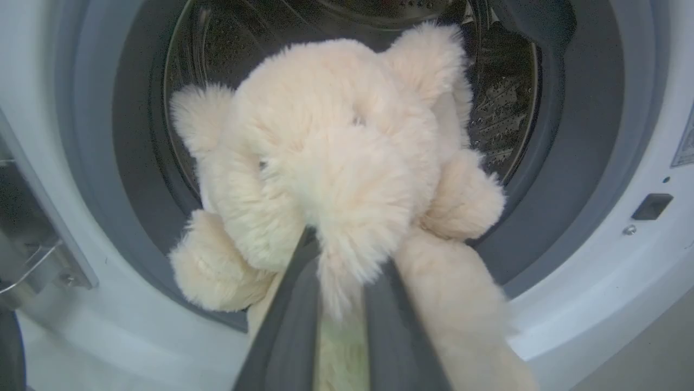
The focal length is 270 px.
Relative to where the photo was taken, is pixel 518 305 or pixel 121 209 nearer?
pixel 121 209

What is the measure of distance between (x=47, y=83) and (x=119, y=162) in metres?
0.04

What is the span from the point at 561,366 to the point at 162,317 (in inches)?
14.18

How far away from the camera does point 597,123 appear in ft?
0.52

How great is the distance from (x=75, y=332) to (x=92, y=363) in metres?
0.03

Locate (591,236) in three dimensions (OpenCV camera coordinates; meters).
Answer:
(0.172, 0.034, 0.174)

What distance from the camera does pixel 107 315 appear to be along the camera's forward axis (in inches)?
7.64

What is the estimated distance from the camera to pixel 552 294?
212 mm

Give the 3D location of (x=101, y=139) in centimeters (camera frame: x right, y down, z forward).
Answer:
(-11.4, -2.3, 12.2)

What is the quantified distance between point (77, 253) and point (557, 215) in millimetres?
331

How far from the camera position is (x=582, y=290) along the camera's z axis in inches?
8.27

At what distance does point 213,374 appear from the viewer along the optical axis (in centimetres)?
23.8

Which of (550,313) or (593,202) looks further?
(550,313)

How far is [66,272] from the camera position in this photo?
0.543 feet

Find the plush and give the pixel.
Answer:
[335,157]

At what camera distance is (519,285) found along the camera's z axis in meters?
0.21

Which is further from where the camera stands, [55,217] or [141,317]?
[141,317]

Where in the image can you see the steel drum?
[504, 102]

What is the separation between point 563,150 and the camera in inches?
7.41
